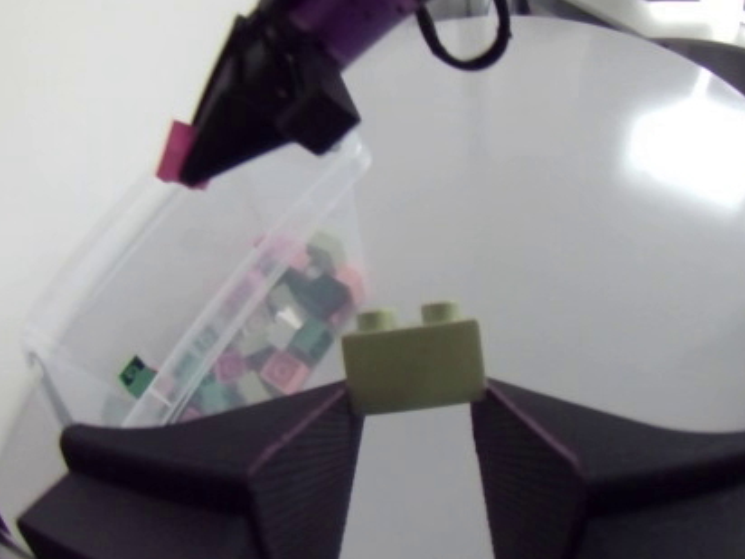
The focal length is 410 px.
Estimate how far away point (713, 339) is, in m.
0.329
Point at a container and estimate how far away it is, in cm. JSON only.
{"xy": [93, 335], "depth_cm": 26.4}
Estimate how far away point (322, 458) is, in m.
0.072
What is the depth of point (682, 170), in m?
0.463
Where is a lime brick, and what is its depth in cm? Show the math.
Pixel: (418, 360)
Edge pixels: (344, 367), (482, 348)
Size in the image = √((482 − 344)² + (367 − 348)²) = 139 px
Actual size ≈ 3.3 cm
Depth = focal length × actual size / size in the image = 410 × 3.3 / 139 = 9.7 cm
